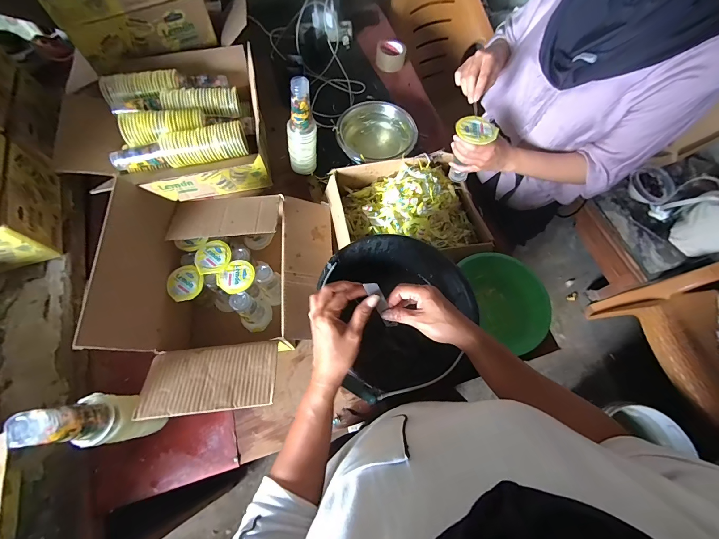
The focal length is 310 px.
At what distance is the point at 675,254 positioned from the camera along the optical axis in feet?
3.995

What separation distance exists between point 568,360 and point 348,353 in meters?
1.419

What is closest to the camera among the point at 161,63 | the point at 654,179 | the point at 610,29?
the point at 610,29

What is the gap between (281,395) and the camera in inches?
26.71

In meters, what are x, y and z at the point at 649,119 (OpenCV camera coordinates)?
(0.496, -0.257, 0.535)

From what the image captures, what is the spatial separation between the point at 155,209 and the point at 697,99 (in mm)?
974

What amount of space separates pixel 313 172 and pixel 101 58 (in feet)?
1.925

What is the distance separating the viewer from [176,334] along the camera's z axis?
657 millimetres

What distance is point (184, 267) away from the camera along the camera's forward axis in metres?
0.658

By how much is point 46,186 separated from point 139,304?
45.8cm

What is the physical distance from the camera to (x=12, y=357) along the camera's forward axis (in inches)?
25.77

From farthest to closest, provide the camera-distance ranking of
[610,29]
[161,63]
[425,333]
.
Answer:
[161,63] → [610,29] → [425,333]

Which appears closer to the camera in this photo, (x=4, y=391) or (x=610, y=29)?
(x=610, y=29)

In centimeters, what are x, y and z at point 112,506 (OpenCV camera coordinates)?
(-45.9, 44.1, 58.1)

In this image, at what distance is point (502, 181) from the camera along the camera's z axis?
761 millimetres

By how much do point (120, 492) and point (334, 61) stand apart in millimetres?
1262

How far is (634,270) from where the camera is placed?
50.14 inches

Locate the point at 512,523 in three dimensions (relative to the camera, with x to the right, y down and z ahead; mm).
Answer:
(88, 147, 181)

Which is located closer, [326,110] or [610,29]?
[610,29]

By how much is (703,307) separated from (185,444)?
176.1cm

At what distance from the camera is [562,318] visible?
4.849 ft

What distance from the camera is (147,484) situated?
0.603 meters
